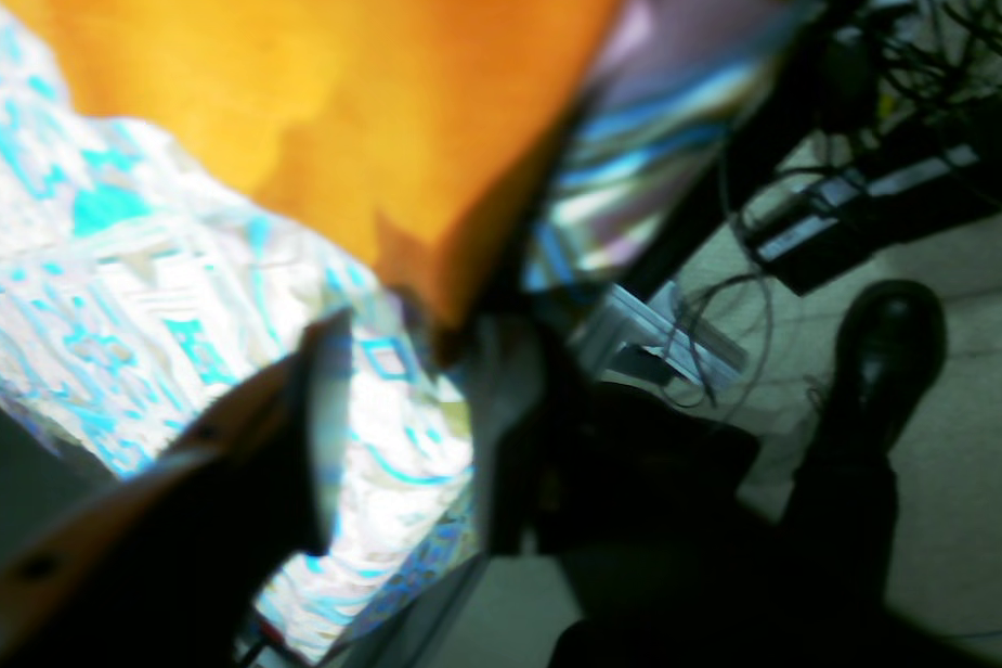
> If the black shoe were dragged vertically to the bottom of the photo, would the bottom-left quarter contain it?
no
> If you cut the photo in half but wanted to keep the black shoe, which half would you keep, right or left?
right
